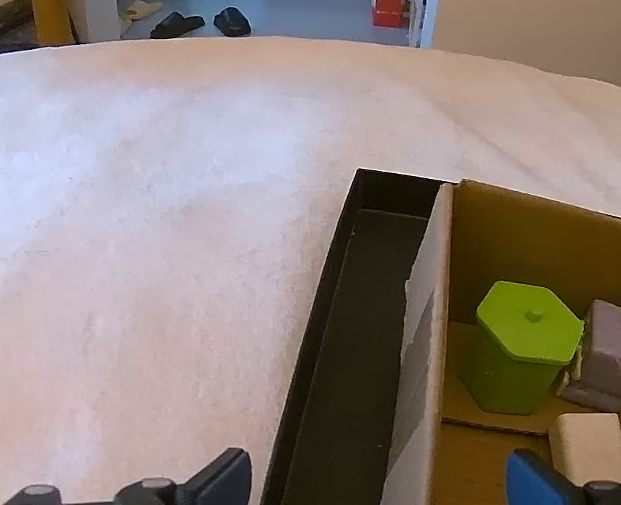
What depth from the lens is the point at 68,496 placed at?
0.238m

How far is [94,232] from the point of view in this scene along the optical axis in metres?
0.396

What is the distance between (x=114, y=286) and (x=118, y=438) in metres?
0.119

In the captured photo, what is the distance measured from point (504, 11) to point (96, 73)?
1.273m

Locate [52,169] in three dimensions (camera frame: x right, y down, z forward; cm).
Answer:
(-24.8, -8.5, 47.3)

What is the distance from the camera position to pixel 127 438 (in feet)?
0.865

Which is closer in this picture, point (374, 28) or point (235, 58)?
point (235, 58)

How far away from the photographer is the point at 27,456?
0.254 metres

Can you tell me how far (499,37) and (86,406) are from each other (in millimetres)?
1615

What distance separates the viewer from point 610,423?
0.232 metres

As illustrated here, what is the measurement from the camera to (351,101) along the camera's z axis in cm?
56.3

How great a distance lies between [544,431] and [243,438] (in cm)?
15.9

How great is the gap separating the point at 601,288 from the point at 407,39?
1.996 m

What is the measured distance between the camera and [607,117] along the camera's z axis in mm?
582

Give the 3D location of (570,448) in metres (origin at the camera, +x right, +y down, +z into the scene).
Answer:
(0.126, 0.093, 0.226)

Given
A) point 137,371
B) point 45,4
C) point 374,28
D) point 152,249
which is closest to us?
point 137,371

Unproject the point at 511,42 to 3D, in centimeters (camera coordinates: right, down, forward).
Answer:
(60.4, -68.1, 151.7)

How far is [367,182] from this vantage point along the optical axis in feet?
1.270

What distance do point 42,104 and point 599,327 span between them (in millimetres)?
637

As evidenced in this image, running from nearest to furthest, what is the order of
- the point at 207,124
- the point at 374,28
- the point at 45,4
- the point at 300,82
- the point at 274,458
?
1. the point at 274,458
2. the point at 207,124
3. the point at 300,82
4. the point at 45,4
5. the point at 374,28

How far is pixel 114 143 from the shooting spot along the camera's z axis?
19.81 inches

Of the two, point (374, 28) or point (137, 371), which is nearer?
point (137, 371)

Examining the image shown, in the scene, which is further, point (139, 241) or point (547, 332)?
point (139, 241)
